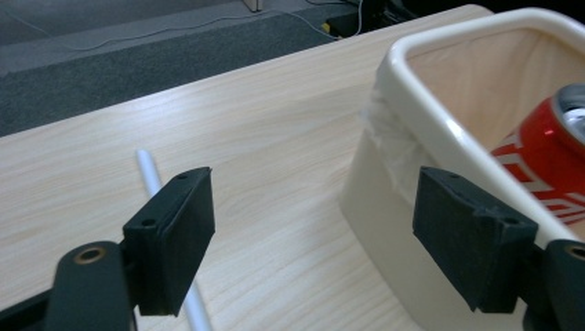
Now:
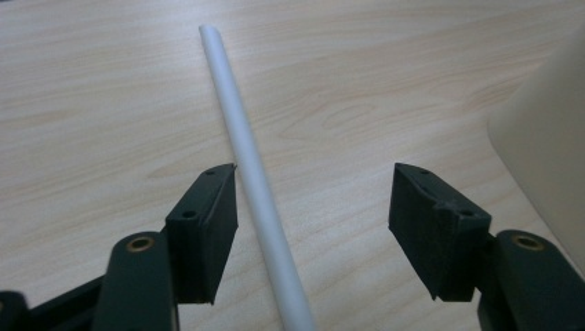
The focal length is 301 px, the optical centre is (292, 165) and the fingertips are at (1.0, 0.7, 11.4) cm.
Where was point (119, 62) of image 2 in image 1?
[76, 184]
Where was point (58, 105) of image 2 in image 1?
[30, 224]
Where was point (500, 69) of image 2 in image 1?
[349, 154]
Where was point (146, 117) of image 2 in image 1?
[99, 225]
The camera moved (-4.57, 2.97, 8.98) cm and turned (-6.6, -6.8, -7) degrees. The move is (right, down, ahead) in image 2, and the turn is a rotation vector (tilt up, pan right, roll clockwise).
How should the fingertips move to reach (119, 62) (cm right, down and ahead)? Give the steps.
In image 1: (76, 184)
Lens distortion: small
Without the rotation = (76, 184) rotated by (6.6, 6.8, 7) degrees = (127, 127)
Disparity in y = 127 - 62 = 65 px
Pixels from centre = 127 - 165 = -38 px
Depth = (focal length * move down - pixels from centre * move ahead) / disparity = (301 * 2.97 - (-38) * 8.98) / 65 = (893.97 - (-341.24)) / 65 = 1235.21 / 65 = 19.0 cm
Right of the camera = (x - centre x) * depth / focal length = (119 - 292) * 19.0 / 301 = -10.9 cm
Down from the camera = (y - centre y) * depth / focal length = (62 - 165) * 19.0 / 301 = -6.5 cm
From the fingertips = (right, down, depth) - fingertips = (-10.9, -6.5, 19.0) - (1.0, 0.7, 11.4) = (-11.9, -7.2, 7.6) cm
If I closed now, would that point be between the fingertips? no
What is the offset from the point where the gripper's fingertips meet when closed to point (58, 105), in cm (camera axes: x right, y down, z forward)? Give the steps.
In image 1: (30, 224)
Lens distortion: small
Without the rotation = (30, 224) rotated by (6.6, 6.8, 7) degrees = (87, 158)
Disparity in y = 158 - 105 = 53 px
Pixels from centre = 158 - 165 = -7 px
Depth = (focal length * move down - pixels from centre * move ahead) / disparity = (301 * 2.97 - (-7) * 8.98) / 53 = (893.97 - (-62.86)) / 53 = 956.83 / 53 = 18.1 cm
Right of the camera ~ -14.3 cm
Down from the camera ~ -3.7 cm
From the fingertips = (right, down, depth) - fingertips = (-14.3, -3.7, 18.1) - (1.0, 0.7, 11.4) = (-15.3, -4.4, 6.7) cm
If I closed now, would that point be between the fingertips? no
